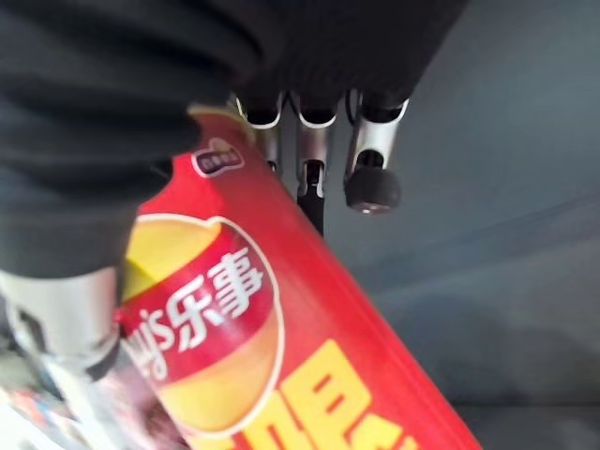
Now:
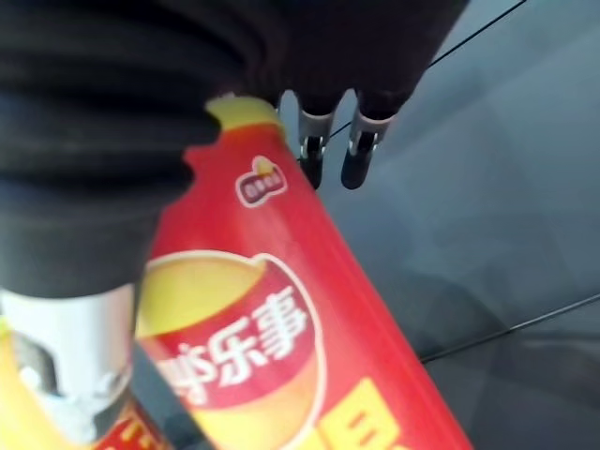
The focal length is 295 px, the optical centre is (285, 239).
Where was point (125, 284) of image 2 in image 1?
on the gripper
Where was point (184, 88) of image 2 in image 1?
on the gripper
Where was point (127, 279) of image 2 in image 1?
on the gripper
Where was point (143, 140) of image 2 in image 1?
on the gripper
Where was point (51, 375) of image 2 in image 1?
on the gripper
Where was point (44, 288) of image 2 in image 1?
on the gripper
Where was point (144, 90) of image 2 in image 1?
on the gripper
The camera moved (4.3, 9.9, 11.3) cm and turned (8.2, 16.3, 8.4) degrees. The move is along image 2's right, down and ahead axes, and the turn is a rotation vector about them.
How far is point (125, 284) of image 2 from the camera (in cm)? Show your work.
Match in image 1: it moves with the camera, so can't triangulate
Depth by eye ≈ 6.0 cm
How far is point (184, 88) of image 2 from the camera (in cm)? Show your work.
Match in image 1: it moves with the camera, so can't triangulate
Depth by eye ≈ 4.7 cm
